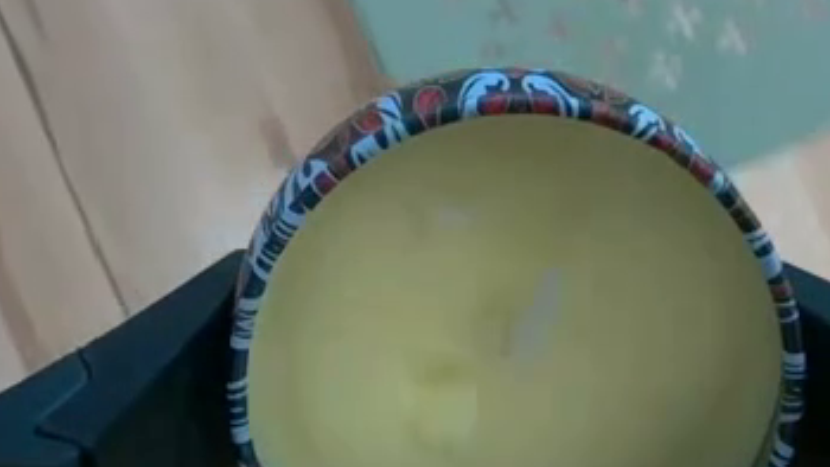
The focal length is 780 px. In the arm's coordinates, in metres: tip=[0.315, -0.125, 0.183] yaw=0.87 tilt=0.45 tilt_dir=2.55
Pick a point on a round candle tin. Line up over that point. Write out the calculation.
Round candle tin: pixel (515, 330)
Where the gripper would land: (510, 290)
Error right in the image ≈ -0.001 m
Error up in the image ≈ -0.003 m
Image right, in the arm's axes = (cos(yaw), sin(yaw)) = (cos(0.87), sin(0.87)) = (0.645, 0.764)
Image up, in the arm's axes = (-sin(yaw), cos(yaw)) = (-0.764, 0.645)
Move = error right × image right + error up × image up = -0.001 × (0.645, 0.764) + (-0.003) × (-0.764, 0.645) = (0.002, -0.003) m
Target = tip + move = (0.315, -0.125) + (0.002, -0.003) = (0.317, -0.128) m
Length of the move = √(0.002² + (-0.003)²) = 0.004 m
Lined up before moving (within 0.02 m)? 0.004 < 0.02, so yes
